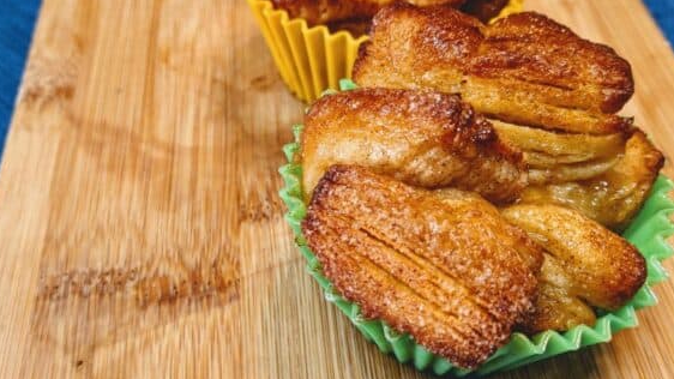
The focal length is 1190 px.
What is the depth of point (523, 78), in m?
0.224
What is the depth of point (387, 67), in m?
0.233
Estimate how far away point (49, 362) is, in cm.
23.9
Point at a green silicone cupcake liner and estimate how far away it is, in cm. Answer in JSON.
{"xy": [521, 343], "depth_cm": 20.9}
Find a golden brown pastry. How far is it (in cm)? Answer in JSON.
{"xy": [528, 98], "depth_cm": 22.3}
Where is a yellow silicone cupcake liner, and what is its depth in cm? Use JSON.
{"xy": [318, 43], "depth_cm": 26.7}
